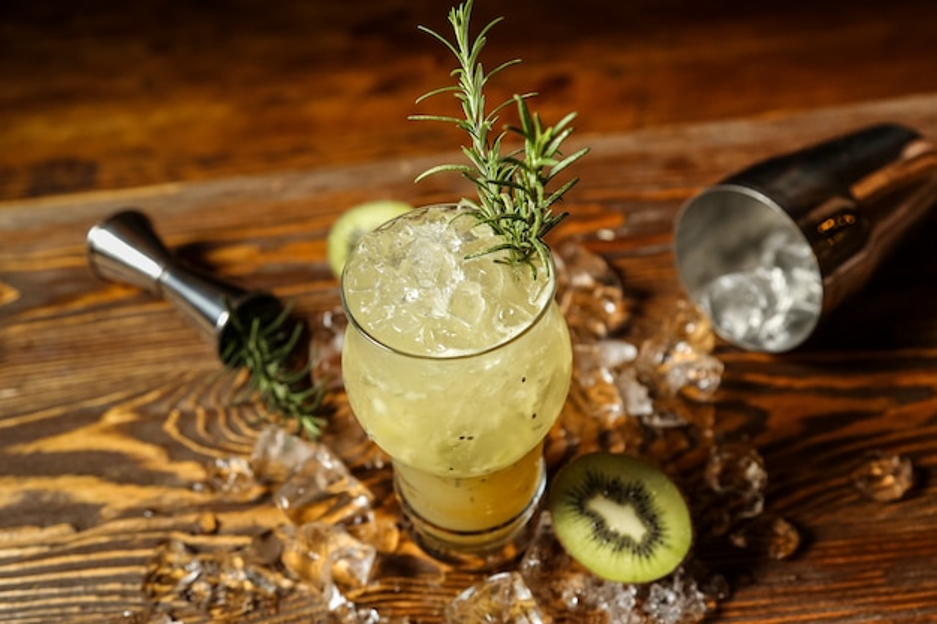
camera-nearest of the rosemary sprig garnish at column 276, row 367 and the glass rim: glass rim
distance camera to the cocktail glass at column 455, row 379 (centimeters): 53.0
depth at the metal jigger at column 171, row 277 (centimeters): 68.3
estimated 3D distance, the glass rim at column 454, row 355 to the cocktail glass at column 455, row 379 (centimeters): 1.2
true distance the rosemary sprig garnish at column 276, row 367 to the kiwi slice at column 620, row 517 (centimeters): 15.6
